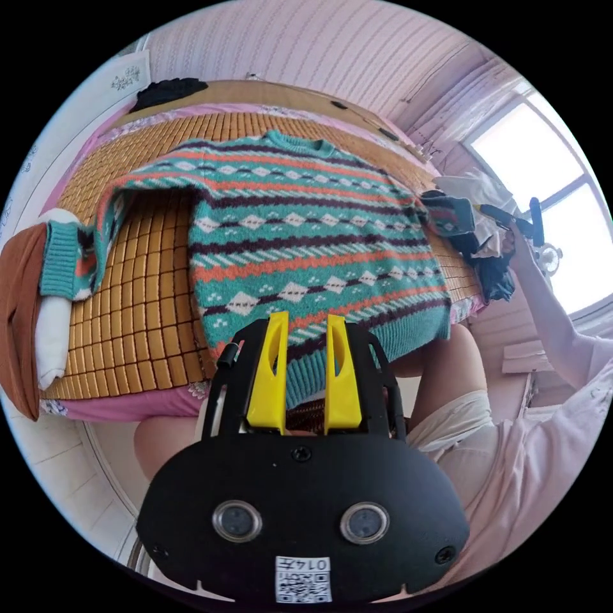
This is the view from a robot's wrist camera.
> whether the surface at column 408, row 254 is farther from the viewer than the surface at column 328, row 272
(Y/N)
Y
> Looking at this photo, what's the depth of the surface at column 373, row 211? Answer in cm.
37.3
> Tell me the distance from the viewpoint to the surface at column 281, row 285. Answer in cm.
24.9
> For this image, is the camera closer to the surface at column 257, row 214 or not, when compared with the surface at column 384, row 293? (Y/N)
Y
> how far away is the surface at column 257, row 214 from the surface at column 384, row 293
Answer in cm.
25.6
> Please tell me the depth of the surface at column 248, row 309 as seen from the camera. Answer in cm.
22.4
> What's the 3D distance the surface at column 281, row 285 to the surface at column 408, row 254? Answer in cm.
31.2
